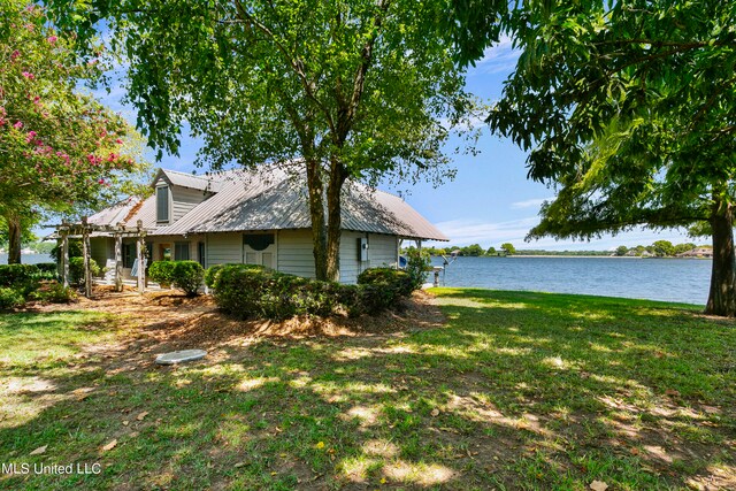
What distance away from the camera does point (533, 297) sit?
1617 cm

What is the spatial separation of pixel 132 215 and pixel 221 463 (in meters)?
22.6

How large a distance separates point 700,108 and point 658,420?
383cm

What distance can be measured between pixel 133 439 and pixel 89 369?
3190 millimetres

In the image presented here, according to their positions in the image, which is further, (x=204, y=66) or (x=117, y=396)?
(x=204, y=66)

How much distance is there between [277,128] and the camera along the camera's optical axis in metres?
9.41

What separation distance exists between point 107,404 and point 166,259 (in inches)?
646

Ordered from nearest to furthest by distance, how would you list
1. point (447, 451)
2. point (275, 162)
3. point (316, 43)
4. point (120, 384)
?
point (447, 451)
point (120, 384)
point (316, 43)
point (275, 162)

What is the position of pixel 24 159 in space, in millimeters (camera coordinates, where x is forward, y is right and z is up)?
(8164, -8083, 2031)

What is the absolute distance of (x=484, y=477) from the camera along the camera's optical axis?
107 inches

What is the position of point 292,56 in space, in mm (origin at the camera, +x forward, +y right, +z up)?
(7340, -1595, 3993)

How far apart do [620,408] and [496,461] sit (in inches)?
84.0

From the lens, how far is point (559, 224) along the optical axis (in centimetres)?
1317

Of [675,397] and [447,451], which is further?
[675,397]

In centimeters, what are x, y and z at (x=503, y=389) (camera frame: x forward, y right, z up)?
(457, 178, -190)

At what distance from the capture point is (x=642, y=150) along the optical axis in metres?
5.29

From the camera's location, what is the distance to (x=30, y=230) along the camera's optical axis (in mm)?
29344

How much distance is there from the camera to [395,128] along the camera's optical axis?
8.55m

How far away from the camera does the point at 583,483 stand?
2.65 meters

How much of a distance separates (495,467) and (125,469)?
3061 mm

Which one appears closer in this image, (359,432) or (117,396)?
(359,432)

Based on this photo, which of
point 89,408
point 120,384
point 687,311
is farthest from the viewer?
point 687,311

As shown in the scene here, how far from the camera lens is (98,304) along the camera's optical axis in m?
12.7
